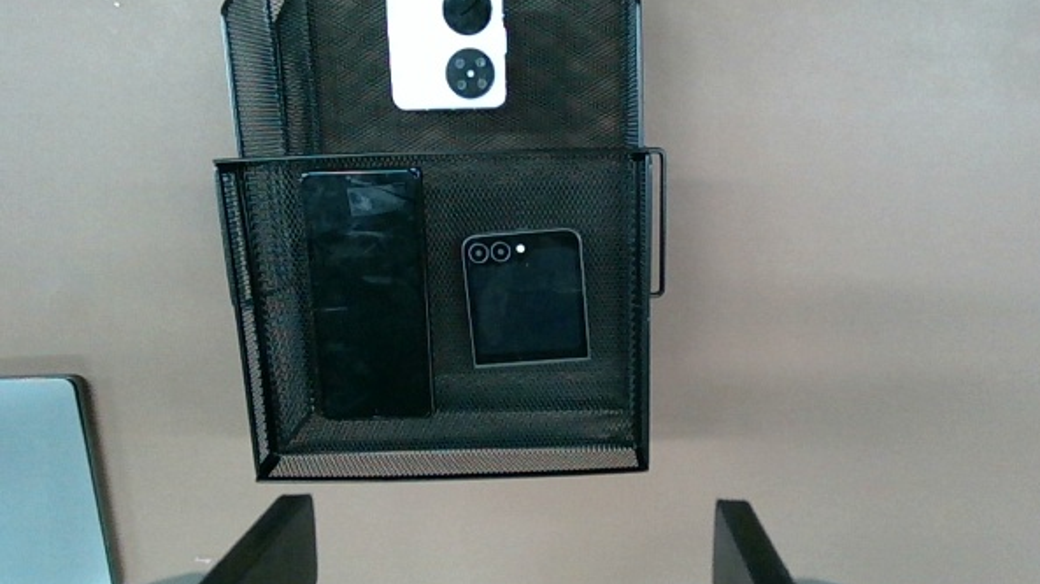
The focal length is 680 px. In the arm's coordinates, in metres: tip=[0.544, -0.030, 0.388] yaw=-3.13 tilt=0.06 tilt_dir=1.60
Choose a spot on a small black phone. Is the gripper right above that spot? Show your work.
Small black phone: pixel (525, 299)
Spot straight below the gripper: (543, 298)
Error right in the picture ≈ -0.011 m
Error up in the picture ≈ -0.001 m
Picture right, in the arm's axes = (cos(yaw), sin(yaw)) = (cos(-3.13), sin(-3.13)) = (-1.000, -0.012)
Picture up, in the arm's axes = (-sin(yaw), cos(yaw)) = (0.012, -1.000)
Move = error right * picture right + error up * picture up = -0.011 * (-1.000, -0.012) + (-0.001) * (0.012, -1.000) = (0.011, 0.001) m
New position = tip + move = (0.544, -0.030) + (0.011, 0.001) = (0.555, -0.029) m
Distance to move = sqrt(0.011^2 + 0.001^2) = 0.011 m
Lined up (within 0.02 m)? 0.011 < 0.02, so yes
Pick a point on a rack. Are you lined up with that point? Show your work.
Rack: pixel (441, 460)
Spot straight below the gripper: (543, 298)
Error right in the picture ≈ -0.067 m
Error up in the picture ≈ -0.108 m
Picture right, in the arm's axes = (cos(yaw), sin(yaw)) = (cos(-3.13), sin(-3.13)) = (-1.000, -0.012)
Picture up, in the arm's axes = (-sin(yaw), cos(yaw)) = (0.012, -1.000)
Move = error right * picture right + error up * picture up = -0.067 * (-1.000, -0.012) + (-0.108) * (0.012, -1.000) = (0.066, 0.109) m
New position = tip + move = (0.544, -0.030) + (0.066, 0.109) = (0.610, 0.079) m
Distance to move = sqrt(0.066^2 + 0.109^2) = 0.127 m
Lined up (within 0.02 m)? 0.127 >= 0.02, so no
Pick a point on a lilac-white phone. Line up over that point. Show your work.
Lilac-white phone: pixel (448, 41)
Spot straight below the gripper: (543, 298)
Error right in the picture ≈ -0.060 m
Error up in the picture ≈ 0.157 m
Picture right, in the arm's axes = (cos(yaw), sin(yaw)) = (cos(-3.13), sin(-3.13)) = (-1.000, -0.012)
Picture up, in the arm's axes = (-sin(yaw), cos(yaw)) = (0.012, -1.000)
Move = error right * picture right + error up * picture up = -0.060 * (-1.000, -0.012) + 0.157 * (0.012, -1.000) = (0.062, -0.156) m
New position = tip + move = (0.544, -0.030) + (0.062, -0.156) = (0.606, -0.186) m
Distance to move = sqrt(0.062^2 + (-0.156)^2) = 0.168 m
Already lined up (within 0.02 m)? 0.168 >= 0.02, so no
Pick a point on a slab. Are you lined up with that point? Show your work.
Slab: pixel (367, 293)
Spot straight below the gripper: (543, 298)
Error right in the picture ≈ -0.108 m
Error up in the picture ≈ 0.001 m
Picture right, in the arm's axes = (cos(yaw), sin(yaw)) = (cos(-3.13), sin(-3.13)) = (-1.000, -0.012)
Picture up, in the arm's axes = (-sin(yaw), cos(yaw)) = (0.012, -1.000)
Move = error right * picture right + error up * picture up = -0.108 * (-1.000, -0.012) + 0.001 * (0.012, -1.000) = (0.108, 0.000) m
New position = tip + move = (0.544, -0.030) + (0.108, 0.000) = (0.652, -0.030) m
Distance to move = sqrt(0.108^2 + 0.000^2) = 0.108 m
Lined up (within 0.02 m)? 0.108 >= 0.02, so no
